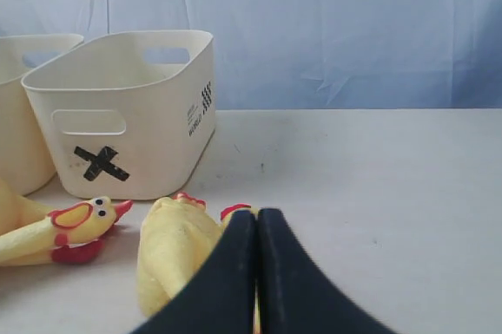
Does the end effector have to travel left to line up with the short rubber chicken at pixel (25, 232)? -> Yes.
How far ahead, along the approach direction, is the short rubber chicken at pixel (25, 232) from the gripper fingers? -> Roughly 23.2 cm ahead of the tips.
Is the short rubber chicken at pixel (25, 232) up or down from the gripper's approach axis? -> Move the gripper down.
